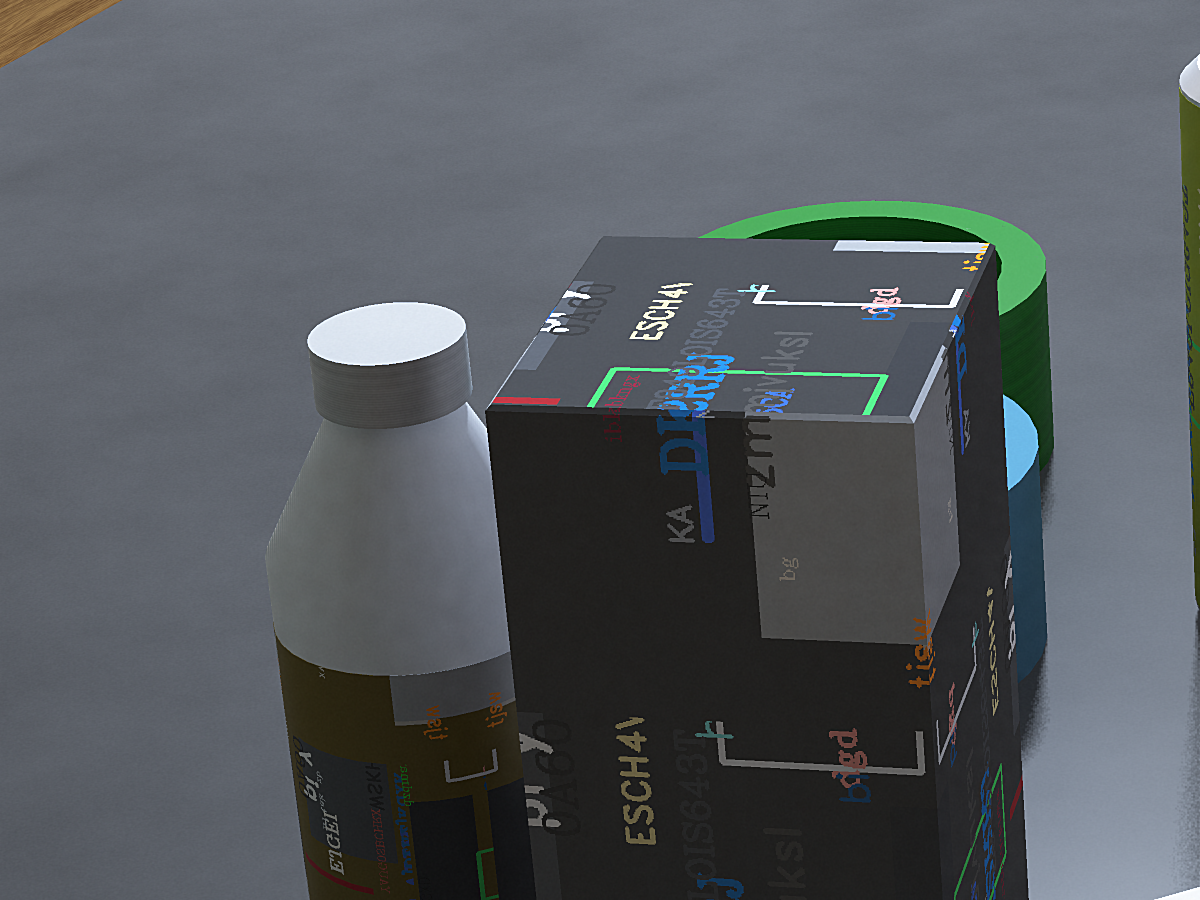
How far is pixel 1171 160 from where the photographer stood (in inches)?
49.30

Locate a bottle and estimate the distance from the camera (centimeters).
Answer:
(398, 624), 80.4 centimeters

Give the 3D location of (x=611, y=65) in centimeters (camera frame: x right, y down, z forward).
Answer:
(0.4, -12.3, 137.0)

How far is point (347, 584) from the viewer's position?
2.641 feet

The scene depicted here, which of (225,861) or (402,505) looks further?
(225,861)

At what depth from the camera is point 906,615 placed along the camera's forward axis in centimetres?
66.8

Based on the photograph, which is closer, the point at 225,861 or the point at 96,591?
the point at 225,861

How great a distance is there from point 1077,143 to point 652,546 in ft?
2.038

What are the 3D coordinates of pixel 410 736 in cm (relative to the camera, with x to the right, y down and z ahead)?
(-3.6, 5.4, 81.3)

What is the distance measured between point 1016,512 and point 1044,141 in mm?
343

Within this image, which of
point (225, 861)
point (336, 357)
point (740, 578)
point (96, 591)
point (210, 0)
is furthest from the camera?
point (210, 0)

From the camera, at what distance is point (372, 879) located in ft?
2.722

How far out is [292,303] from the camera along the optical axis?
3.969 feet

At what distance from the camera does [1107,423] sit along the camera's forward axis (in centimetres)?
108.9

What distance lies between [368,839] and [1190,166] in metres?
0.245

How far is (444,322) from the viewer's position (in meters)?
0.812

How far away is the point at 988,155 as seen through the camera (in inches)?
49.95

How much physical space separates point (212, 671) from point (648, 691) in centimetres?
33.6
